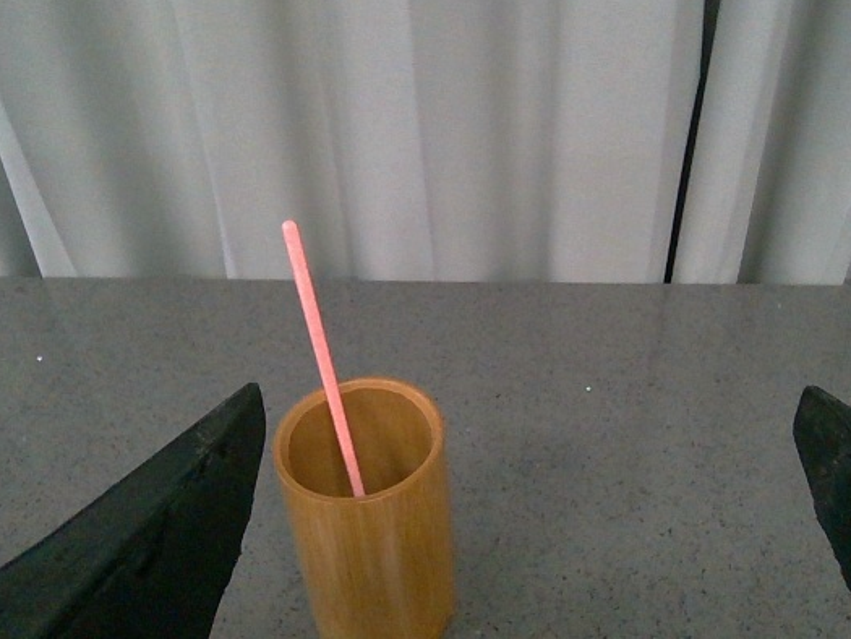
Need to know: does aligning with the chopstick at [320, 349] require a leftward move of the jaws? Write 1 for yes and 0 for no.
1
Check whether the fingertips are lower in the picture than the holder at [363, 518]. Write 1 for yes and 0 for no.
0
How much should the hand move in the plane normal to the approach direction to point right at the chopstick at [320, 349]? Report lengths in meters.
left: 0.079 meters / down: 0.127 meters
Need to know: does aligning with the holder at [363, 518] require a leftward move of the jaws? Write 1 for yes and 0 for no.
1
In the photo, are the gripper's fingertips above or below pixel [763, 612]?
above
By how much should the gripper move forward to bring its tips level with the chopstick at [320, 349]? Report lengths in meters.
0.175 meters
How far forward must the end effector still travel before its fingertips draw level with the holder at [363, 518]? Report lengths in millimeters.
104 millimeters
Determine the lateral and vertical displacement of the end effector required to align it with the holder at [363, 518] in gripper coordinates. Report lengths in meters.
left: 0.051 meters / down: 0.161 meters
